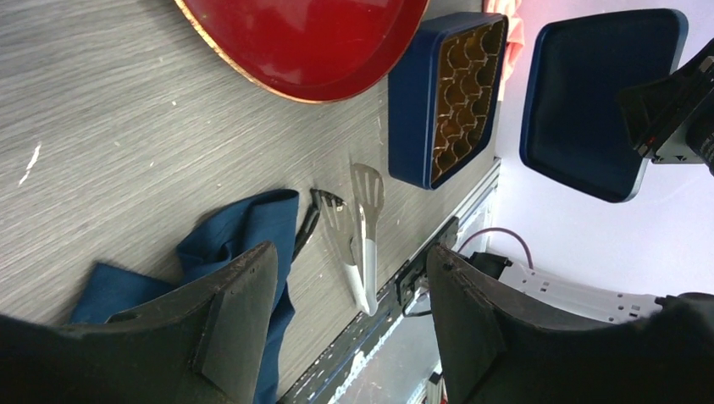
Prompt: Which is at a greater distance from the camera, the point at (x=16, y=292) or the point at (x=264, y=372)?
A. the point at (x=264, y=372) B. the point at (x=16, y=292)
Response: A

Prompt: If I drew a straight line from the point at (x=258, y=59) to the point at (x=43, y=25), how long would it be?
A. 379 mm B. 125 mm C. 218 mm D. 660 mm
Response: B

Prompt: Is the point at (x=97, y=302) more in the foreground than the point at (x=350, y=60)?
A. Yes B. No
Response: A

Prompt: In terms of depth, which comes first from the camera: the point at (x=43, y=25) or the point at (x=258, y=59)?
A. the point at (x=258, y=59) B. the point at (x=43, y=25)
Response: B

Prompt: How much distance separates the camera from the point at (x=15, y=288)?
A. 706 mm B. 379 mm C. 204 mm
Response: C

Prompt: distance from the point at (x=264, y=372) to the point at (x=350, y=60)?
A. 326 mm B. 593 mm C. 179 mm D. 1079 mm
Response: A

